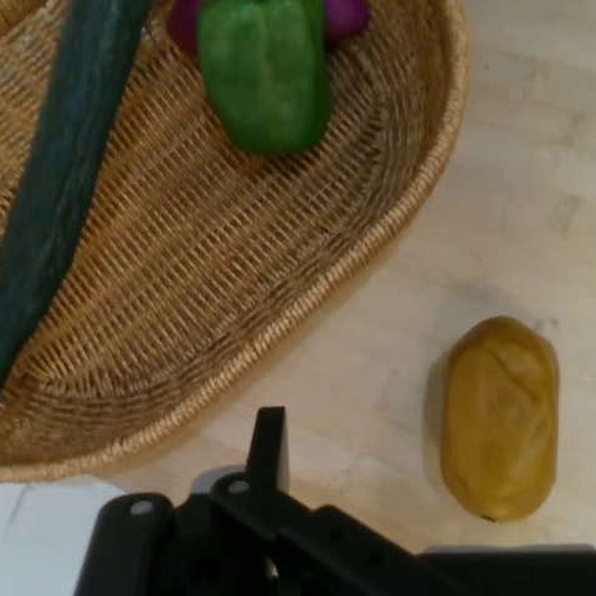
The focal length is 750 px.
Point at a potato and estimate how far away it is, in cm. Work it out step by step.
Position in the image: (501, 417)
Opposite edges: (494, 521), (505, 317)
Span in pixels = √((505 − 494)² + (521 − 317)²) = 204 px
Physical span ≈ 9.1 cm
Distance = focal length × physical span / span in pixels = 750 × 9.1 / 204 = 33.5 cm
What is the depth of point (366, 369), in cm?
39.5
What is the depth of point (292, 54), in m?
0.359
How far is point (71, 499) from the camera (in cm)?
40.6
